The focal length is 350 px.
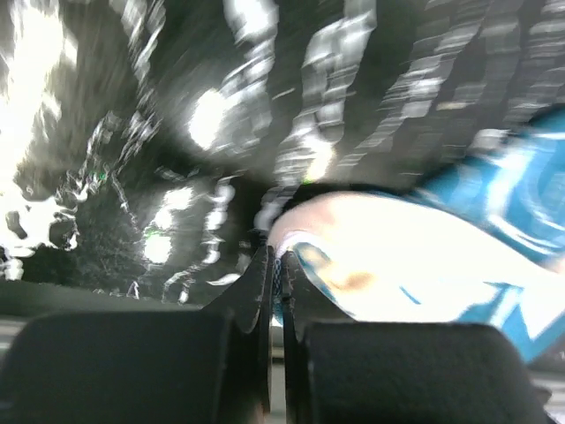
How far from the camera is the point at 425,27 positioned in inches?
8.44

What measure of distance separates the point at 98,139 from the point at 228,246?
96 millimetres

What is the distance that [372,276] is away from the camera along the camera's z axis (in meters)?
0.278

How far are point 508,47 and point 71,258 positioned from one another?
1.045 feet

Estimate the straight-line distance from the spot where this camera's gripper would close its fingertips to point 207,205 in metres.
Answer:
0.075

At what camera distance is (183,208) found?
7.87 inches

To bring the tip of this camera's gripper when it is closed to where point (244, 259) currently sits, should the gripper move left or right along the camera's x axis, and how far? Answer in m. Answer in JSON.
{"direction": "left", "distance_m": 0.024}

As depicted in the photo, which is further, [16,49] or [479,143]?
[479,143]

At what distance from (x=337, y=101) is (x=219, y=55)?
0.249 feet

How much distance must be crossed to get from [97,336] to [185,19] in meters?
0.171

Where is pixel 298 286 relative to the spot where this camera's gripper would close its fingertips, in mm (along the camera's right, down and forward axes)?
(6, 2, -48)

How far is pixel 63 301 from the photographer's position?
194 millimetres

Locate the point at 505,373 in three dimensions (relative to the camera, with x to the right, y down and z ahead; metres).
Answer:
(0.020, 0.014, 0.031)

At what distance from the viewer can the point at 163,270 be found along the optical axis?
0.211m

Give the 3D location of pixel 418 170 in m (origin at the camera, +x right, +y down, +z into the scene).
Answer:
(0.102, -0.034, 0.258)

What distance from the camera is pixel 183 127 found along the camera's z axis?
0.183 m

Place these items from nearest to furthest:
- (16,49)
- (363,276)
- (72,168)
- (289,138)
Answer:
(16,49) → (72,168) → (289,138) → (363,276)

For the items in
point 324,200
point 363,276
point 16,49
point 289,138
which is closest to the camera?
point 16,49

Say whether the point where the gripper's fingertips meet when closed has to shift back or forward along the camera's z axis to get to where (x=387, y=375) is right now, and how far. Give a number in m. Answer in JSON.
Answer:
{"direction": "back", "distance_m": 0.112}

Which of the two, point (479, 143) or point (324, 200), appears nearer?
point (324, 200)

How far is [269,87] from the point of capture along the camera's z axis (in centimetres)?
19.2

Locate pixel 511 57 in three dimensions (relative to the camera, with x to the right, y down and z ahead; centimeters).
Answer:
(16.8, -11.6, 25.1)

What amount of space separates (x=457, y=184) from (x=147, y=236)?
8.91 inches

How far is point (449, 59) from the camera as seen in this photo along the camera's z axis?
0.756 feet

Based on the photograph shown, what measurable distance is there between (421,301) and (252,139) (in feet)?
0.743

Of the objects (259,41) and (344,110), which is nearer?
(259,41)

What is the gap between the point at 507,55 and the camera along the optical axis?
24.8 cm
